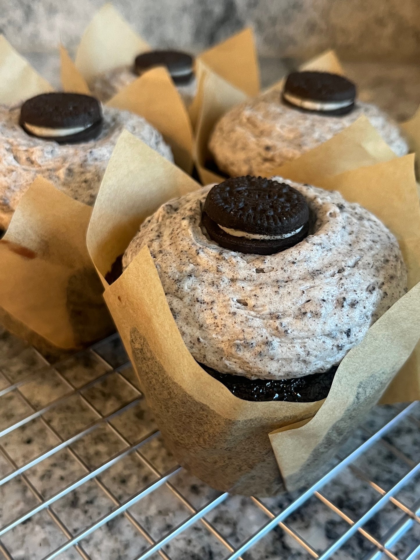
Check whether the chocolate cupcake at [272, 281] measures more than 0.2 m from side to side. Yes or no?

No

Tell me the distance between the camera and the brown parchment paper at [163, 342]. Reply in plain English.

The distance from the camera to the brown parchment paper at [163, 342] is 0.200 m.

